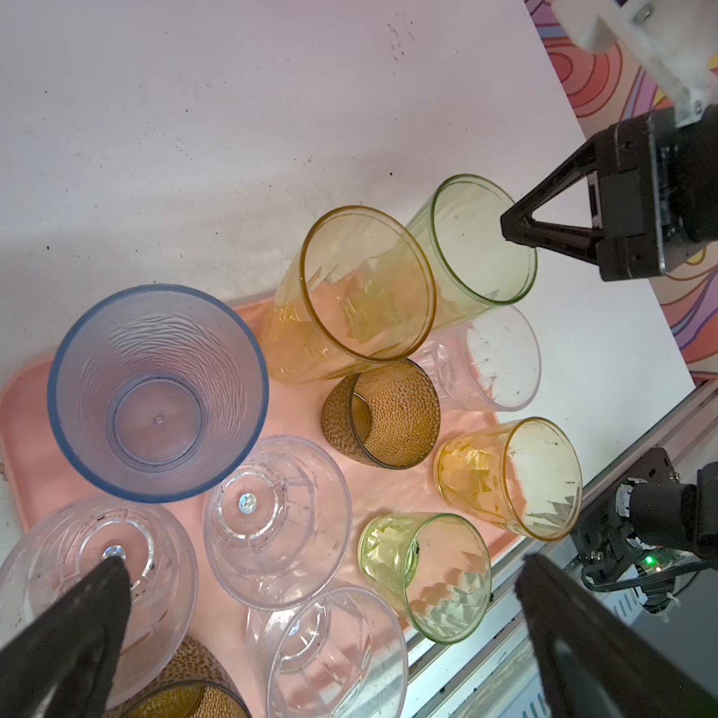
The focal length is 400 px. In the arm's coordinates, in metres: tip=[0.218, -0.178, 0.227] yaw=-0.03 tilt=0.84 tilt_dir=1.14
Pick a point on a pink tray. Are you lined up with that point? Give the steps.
Pink tray: at (47, 484)
Where the gripper would land if it went straight down: (196, 516)
Offset right in the image ~ -0.092 m
Offset up in the image ~ 0.020 m
Image right, in the arm's axes = (cos(yaw), sin(yaw)) = (cos(-0.03), sin(-0.03)) = (1.000, -0.030)
Image up, in the arm's axes = (-sin(yaw), cos(yaw)) = (0.030, 1.000)
Move = offset right * image right + offset up * image up = -0.092 * (1.000, -0.030) + 0.020 * (0.030, 1.000) = (-0.091, 0.023) m
Target = tip + move = (0.218, -0.178) + (-0.091, 0.023) = (0.127, -0.155) m
Length of the move = sqrt((-0.091)**2 + 0.023**2) = 0.094 m
Lined up (within 0.02 m)? 0.094 >= 0.02, so no
